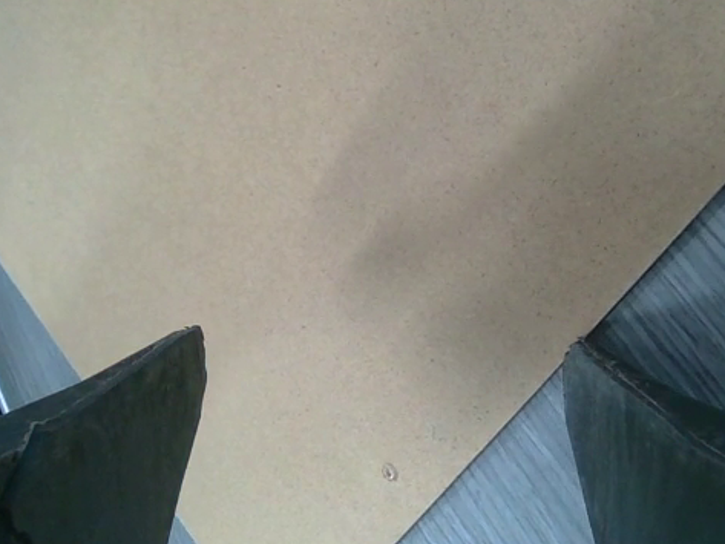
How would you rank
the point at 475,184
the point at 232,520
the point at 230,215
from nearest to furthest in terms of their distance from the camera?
the point at 475,184
the point at 230,215
the point at 232,520

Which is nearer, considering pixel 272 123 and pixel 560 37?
pixel 560 37

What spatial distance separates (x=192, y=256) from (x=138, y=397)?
0.460 feet

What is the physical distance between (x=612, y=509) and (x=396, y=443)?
0.088m

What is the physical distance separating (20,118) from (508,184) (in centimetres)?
27.8

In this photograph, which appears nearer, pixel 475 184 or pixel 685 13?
pixel 685 13

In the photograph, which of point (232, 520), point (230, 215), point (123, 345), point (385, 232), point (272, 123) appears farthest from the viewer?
point (123, 345)

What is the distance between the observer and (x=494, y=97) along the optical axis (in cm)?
15.5

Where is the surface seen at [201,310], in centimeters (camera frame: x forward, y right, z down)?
(25.1, -6.0, 1.4)

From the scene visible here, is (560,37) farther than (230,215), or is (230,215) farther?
(230,215)

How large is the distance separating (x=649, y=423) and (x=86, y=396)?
3.37 inches

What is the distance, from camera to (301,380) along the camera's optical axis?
218mm

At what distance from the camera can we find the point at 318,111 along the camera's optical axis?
0.639 ft

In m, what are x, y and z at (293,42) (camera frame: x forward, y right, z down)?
(0.197, -0.020, -0.068)

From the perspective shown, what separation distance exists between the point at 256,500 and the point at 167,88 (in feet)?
0.508

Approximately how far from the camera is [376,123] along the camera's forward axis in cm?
18.0

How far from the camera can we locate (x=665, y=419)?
0.302 feet

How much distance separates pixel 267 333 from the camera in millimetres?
226

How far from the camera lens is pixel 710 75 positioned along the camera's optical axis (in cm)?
12.2

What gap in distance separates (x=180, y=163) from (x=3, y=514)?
186 millimetres

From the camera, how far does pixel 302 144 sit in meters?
0.201

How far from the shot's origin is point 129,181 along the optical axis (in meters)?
0.273

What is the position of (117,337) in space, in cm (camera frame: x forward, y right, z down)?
(30.2, -11.0, 3.0)
